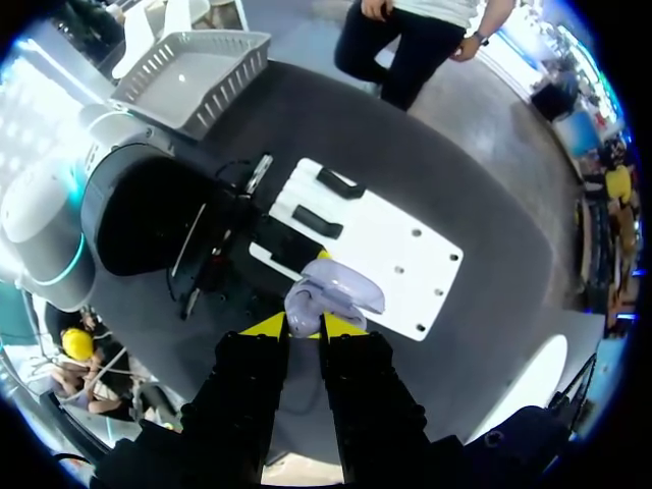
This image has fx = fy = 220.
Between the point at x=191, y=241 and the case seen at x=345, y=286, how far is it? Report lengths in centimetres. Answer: 9.5 centimetres
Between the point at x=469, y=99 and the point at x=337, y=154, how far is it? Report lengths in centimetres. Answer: 168.1 centimetres
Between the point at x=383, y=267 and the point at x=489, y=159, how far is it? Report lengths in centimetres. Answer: 144.7 centimetres
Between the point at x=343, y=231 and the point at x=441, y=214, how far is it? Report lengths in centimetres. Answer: 16.2 centimetres
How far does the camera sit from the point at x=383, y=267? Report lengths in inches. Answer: 11.2 inches
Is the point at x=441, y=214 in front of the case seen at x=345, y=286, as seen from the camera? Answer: no
